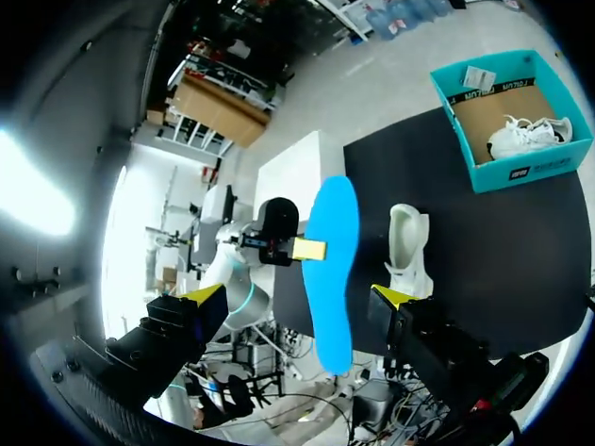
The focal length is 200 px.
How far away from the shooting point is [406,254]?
0.422 metres

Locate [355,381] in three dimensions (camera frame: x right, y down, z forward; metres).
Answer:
(0.440, 1.228, 1.137)

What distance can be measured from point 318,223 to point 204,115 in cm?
362.1

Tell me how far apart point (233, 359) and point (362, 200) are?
76.88 inches

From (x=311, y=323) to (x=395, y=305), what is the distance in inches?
26.25

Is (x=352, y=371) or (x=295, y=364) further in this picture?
(x=295, y=364)

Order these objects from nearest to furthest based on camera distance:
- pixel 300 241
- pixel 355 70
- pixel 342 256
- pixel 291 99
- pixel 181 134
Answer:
pixel 342 256
pixel 300 241
pixel 355 70
pixel 291 99
pixel 181 134

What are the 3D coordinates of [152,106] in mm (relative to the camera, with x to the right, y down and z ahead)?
(-3292, -2602, 3028)

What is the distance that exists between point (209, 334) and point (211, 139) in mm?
5480

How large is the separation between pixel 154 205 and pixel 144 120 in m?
2.302

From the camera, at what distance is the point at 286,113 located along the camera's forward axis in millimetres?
2725

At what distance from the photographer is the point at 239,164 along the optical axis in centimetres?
374.2

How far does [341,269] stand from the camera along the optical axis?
21.0cm

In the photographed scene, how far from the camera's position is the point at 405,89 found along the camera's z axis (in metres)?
1.263

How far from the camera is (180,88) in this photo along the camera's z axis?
7.354 feet

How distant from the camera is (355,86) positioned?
1.734 metres

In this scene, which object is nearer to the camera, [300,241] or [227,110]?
[300,241]

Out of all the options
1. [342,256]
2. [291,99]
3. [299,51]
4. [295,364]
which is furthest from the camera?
[299,51]

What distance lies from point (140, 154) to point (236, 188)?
281.4 centimetres

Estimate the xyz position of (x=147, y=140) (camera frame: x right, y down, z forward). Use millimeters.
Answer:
(-3711, -1988, 3592)

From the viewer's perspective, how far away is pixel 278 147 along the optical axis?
8.780ft

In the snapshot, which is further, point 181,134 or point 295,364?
point 181,134

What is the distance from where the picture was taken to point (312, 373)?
1.451 m
